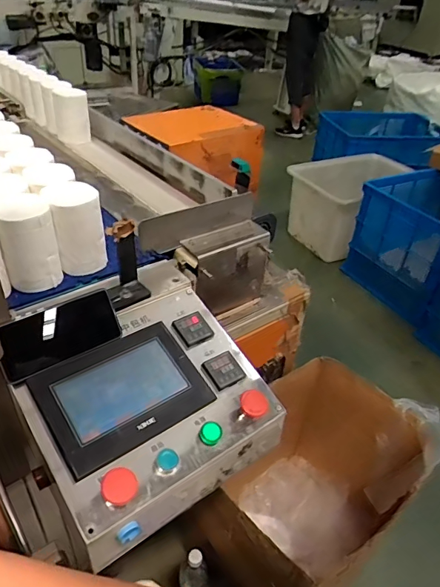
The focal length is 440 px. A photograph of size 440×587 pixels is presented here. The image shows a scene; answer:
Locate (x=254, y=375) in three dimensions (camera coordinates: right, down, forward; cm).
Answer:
(5.2, 12.3, 66.2)

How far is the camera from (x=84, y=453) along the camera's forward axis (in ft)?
1.74

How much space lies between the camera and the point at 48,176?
2.487 ft

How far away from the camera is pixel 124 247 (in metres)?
0.68

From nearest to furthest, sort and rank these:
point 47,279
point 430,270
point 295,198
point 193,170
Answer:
point 47,279, point 193,170, point 430,270, point 295,198

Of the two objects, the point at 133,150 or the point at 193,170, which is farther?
the point at 133,150

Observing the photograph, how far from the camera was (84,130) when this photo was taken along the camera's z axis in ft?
4.04

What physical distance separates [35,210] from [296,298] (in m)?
0.59

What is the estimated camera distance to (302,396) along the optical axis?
133.3 centimetres

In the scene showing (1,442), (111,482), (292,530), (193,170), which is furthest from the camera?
(292,530)

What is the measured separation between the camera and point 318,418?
1.32 metres

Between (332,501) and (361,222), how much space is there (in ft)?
4.71

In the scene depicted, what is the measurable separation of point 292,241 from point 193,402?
2260 millimetres

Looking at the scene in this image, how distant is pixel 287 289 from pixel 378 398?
0.39 metres

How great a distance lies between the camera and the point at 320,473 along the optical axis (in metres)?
1.39

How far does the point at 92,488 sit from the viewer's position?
0.51 metres

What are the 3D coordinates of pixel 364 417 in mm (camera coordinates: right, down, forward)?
(390, 335, 1192)

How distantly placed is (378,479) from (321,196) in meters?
1.55

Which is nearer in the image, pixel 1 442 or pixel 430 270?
pixel 1 442

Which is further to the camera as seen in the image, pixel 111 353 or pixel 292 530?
pixel 292 530

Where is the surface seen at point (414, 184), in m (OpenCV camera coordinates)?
(1.020, -0.569, 2.313)

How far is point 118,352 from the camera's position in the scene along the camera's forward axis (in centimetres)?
63.0

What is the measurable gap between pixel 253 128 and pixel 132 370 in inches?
33.82
